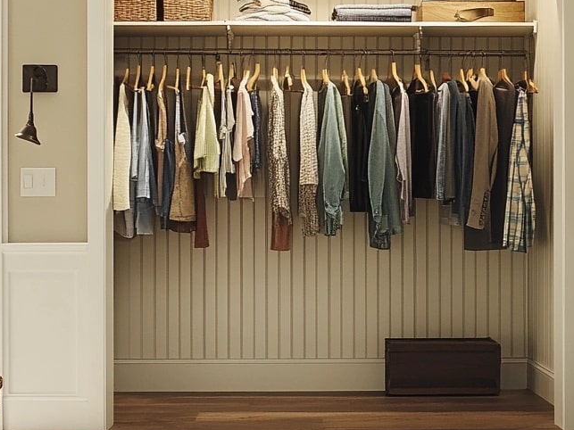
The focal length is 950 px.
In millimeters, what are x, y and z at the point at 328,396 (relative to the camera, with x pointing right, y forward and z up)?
(224, 5050, -961)

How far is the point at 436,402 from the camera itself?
189 inches

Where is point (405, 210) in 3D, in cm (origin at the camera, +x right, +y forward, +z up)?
(60, 476, 2)

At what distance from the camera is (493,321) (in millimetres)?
5252

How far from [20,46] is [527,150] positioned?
2.40 m

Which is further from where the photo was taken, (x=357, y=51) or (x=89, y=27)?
(x=357, y=51)

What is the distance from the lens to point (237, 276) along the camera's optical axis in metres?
5.27

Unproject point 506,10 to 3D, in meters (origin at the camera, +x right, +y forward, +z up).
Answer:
(1.15, 4.91, 1.07)

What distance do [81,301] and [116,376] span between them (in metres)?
1.05

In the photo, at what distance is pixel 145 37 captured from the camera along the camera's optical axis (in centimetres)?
522

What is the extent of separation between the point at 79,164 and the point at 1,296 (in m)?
0.68

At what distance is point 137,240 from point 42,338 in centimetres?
106

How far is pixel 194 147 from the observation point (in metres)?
4.80

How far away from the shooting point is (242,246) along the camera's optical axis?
17.3 feet

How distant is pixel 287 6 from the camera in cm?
490

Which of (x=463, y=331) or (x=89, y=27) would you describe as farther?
(x=463, y=331)

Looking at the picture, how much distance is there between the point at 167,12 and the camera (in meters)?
4.91

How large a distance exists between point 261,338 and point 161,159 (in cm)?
118

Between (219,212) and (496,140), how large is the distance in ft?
5.13

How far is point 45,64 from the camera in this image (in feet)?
14.2
